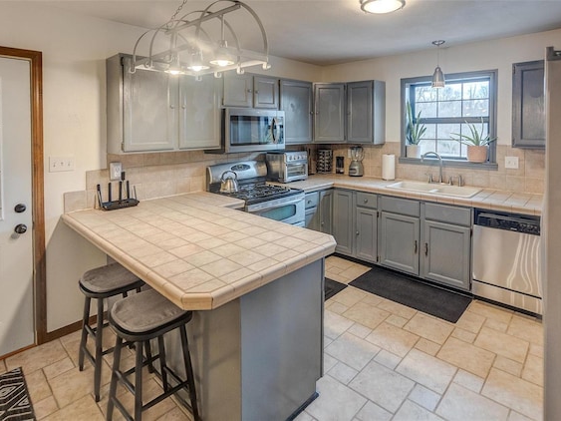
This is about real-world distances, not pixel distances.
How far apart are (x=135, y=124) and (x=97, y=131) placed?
328mm

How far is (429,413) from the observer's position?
1990mm

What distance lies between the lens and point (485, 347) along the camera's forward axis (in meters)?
2.60

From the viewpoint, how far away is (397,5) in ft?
7.77

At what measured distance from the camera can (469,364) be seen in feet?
7.90

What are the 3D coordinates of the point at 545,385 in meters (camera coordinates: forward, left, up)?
(0.89, -0.65, -0.43)

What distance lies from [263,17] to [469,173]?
257 centimetres

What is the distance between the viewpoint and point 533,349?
8.37 feet

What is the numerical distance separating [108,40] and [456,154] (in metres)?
3.57

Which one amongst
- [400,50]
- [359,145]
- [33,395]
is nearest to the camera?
[33,395]

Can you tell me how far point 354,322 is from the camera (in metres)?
2.95

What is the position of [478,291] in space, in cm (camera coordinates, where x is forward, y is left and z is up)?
(327, -179, -73)

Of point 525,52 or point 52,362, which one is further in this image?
point 525,52

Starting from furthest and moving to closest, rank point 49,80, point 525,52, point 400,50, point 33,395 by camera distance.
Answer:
point 400,50 > point 525,52 > point 49,80 > point 33,395

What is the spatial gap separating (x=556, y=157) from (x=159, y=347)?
2.01 meters

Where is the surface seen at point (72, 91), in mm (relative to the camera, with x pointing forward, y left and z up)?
(2685, 1527, 874)

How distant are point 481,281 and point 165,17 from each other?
342 centimetres

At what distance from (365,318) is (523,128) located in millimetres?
2111

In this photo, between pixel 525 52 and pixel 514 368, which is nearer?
pixel 514 368

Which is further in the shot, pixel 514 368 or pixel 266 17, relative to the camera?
pixel 266 17

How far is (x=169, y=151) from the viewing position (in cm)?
303

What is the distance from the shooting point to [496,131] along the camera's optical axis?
3.58 metres

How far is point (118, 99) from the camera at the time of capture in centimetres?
269
